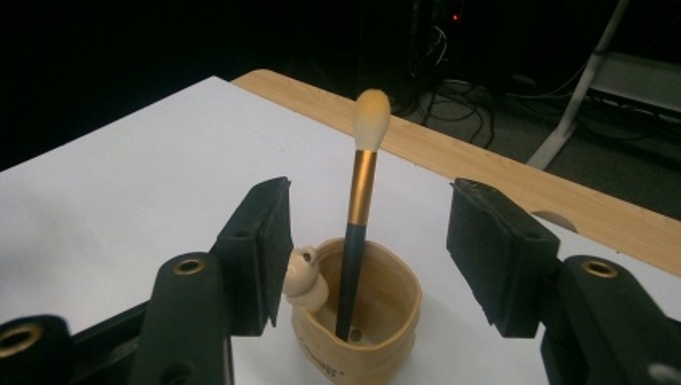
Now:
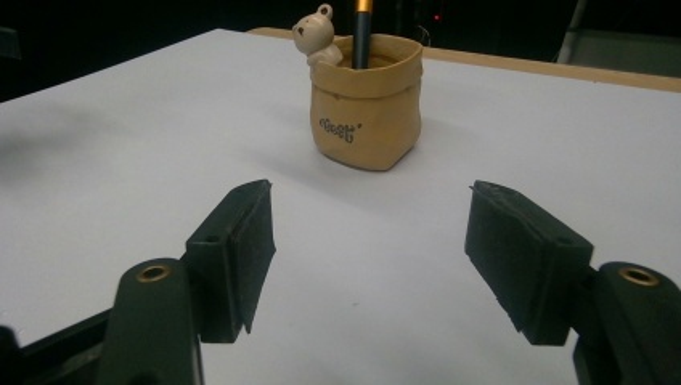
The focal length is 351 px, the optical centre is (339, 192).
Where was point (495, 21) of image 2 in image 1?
[516, 33]
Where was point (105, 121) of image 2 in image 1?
[77, 237]
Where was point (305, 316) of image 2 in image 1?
out of view
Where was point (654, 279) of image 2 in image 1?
on the gripper
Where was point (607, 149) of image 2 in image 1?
out of view
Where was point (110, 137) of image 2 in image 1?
[79, 269]
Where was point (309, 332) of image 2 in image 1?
out of view
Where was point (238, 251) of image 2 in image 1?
on the gripper
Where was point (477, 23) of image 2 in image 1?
[497, 31]
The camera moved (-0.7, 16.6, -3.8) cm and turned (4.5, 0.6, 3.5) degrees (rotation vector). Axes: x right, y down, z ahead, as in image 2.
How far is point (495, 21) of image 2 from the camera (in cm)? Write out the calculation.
In image 1: (516, 33)
Lens distortion: small
Corrected for the turn = (516, 33) rotated by (-4.5, -0.6, -3.5) degrees = (497, 56)
Shift in y = 56 - 21 = 35 px
Pixels from centre = 56 - 192 = -136 px
Depth = (focal length * move down - pixels from centre * move ahead) / shift = (351 * 16.6 - (-136) * (-3.8)) / 35 = (5826.6 - 516.8) / 35 = 5309.8 / 35 = 151.7 cm
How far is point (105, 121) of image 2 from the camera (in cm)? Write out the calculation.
In image 1: (77, 237)
Lens distortion: small
Corrected for the turn = (77, 237) rotated by (-4.5, -0.6, -3.5) degrees = (71, 282)
Shift in y = 282 - 121 = 161 px
Pixels from centre = 282 - 192 = 90 px
Depth = (focal length * move down - pixels from centre * move ahead) / shift = (351 * 16.6 - 90 * (-3.8)) / 161 = (5826.6 - (-342)) / 161 = 6168.6 / 161 = 38.3 cm
